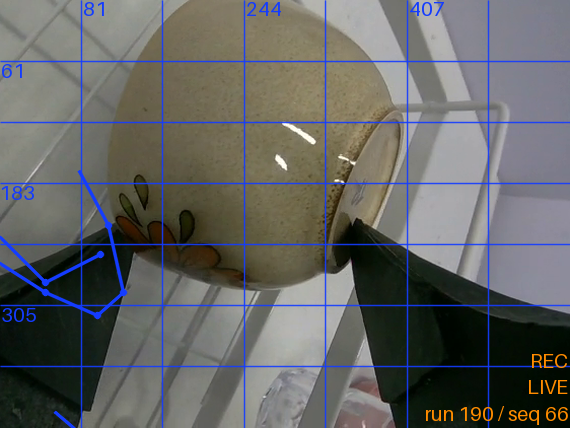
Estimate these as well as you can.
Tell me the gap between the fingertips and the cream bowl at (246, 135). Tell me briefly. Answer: Roughly 55 mm.
